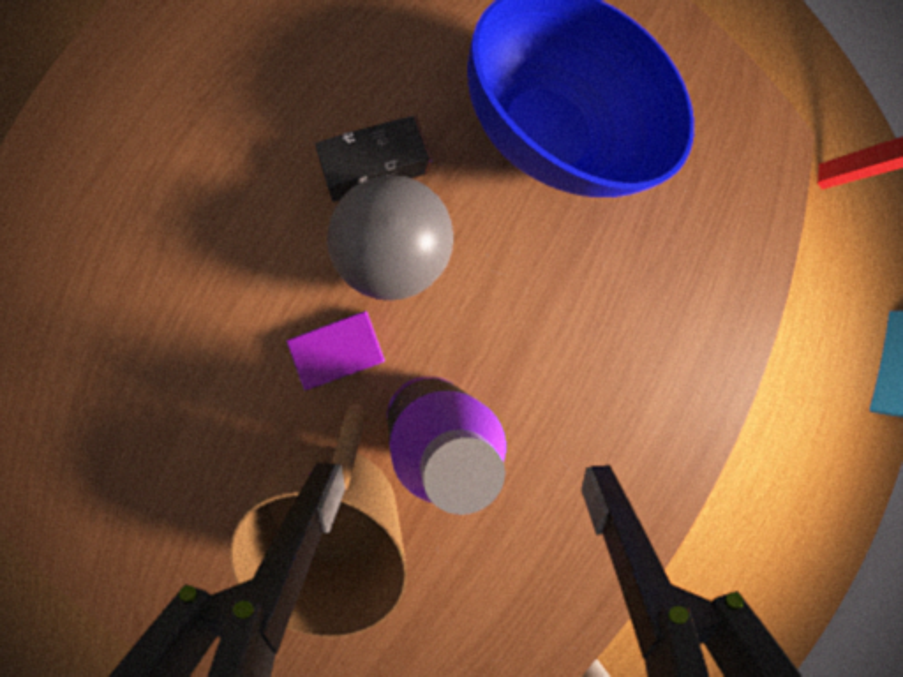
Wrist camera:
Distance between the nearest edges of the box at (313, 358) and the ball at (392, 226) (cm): 1.2
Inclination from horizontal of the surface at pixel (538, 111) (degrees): 0
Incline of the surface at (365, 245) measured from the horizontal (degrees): 29
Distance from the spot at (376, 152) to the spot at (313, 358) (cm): 12.4
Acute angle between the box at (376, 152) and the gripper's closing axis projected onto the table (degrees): 20
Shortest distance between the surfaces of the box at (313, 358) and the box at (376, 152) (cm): 7.2
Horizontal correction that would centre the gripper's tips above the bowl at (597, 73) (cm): 21.5
